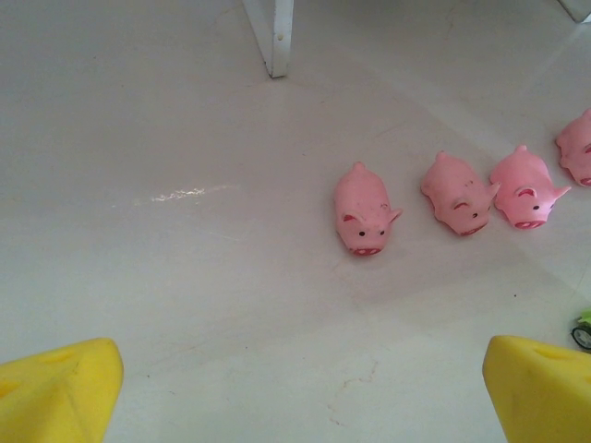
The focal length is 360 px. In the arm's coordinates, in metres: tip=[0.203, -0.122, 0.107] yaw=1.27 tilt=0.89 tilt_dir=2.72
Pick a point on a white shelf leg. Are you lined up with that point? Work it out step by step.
White shelf leg: at (273, 36)
Spot straight below the gripper: (275, 371)
Offset right in the image ≈ -0.007 m
Offset up in the image ≈ 0.188 m
Image right, in the arm's axes = (cos(yaw), sin(yaw)) = (cos(1.27), sin(1.27)) = (0.296, 0.955)
Image up, in the arm's axes = (-sin(yaw), cos(yaw)) = (-0.955, 0.296)
Move = offset right × image right + offset up × image up = -0.007 × (0.296, 0.955) + 0.188 × (-0.955, 0.296) = (-0.182, 0.049) m
New position = tip + move = (0.203, -0.122) + (-0.182, 0.049) = (0.021, -0.073) m
Distance to move = √((-0.182)² + 0.049²) = 0.188 m
Lined up (within 0.02 m)? 0.188 ≥ 0.02, so no
